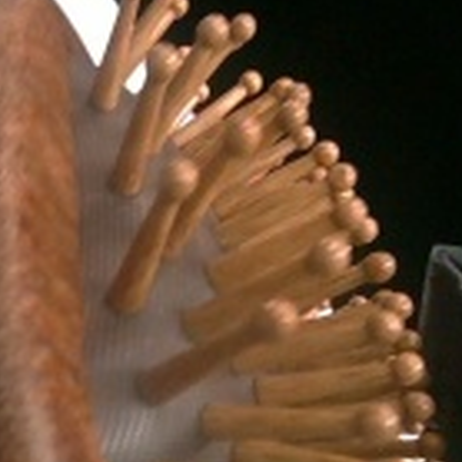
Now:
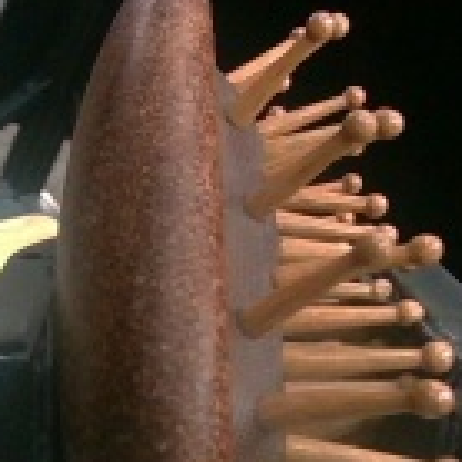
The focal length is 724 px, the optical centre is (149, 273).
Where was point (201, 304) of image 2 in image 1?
moved
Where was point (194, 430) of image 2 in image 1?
moved
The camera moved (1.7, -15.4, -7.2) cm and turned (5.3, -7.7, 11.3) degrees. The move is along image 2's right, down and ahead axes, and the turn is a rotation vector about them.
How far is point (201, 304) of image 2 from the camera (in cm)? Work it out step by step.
Same point in image 1: it moved, so can't triangulate
Depth ≈ 6.8 cm
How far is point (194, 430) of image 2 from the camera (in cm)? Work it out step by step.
Same point in image 1: it moved, so can't triangulate
Depth ≈ 6.6 cm
